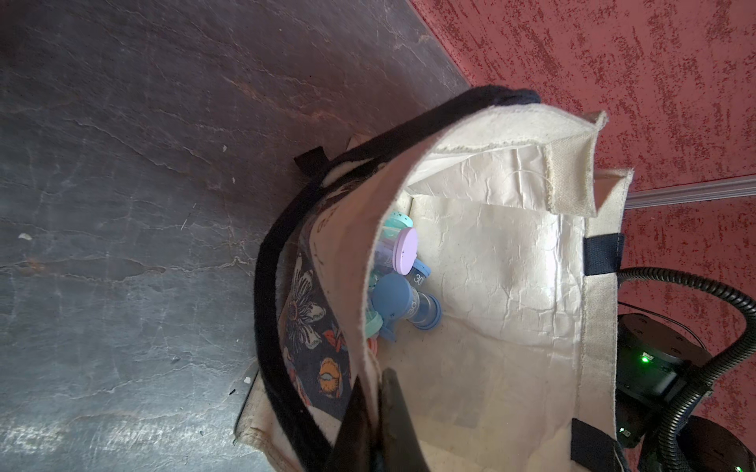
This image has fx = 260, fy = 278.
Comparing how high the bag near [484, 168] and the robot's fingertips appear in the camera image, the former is higher.
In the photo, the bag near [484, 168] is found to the right of the gripper.
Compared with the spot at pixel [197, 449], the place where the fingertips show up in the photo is higher.
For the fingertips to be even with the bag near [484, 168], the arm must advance 0.184 meters.
